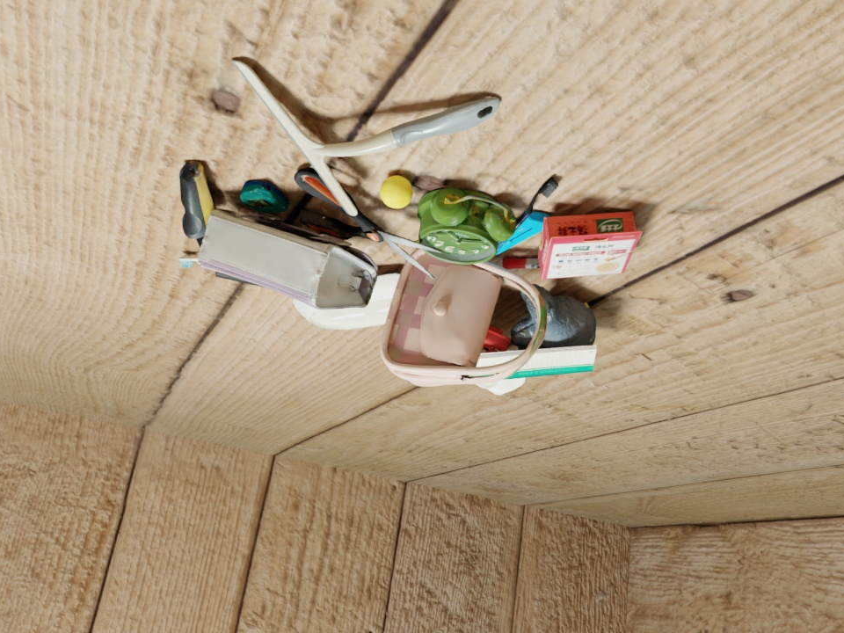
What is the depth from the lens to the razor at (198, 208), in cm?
108.3
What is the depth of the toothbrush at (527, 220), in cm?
102.2
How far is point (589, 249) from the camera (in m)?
1.005
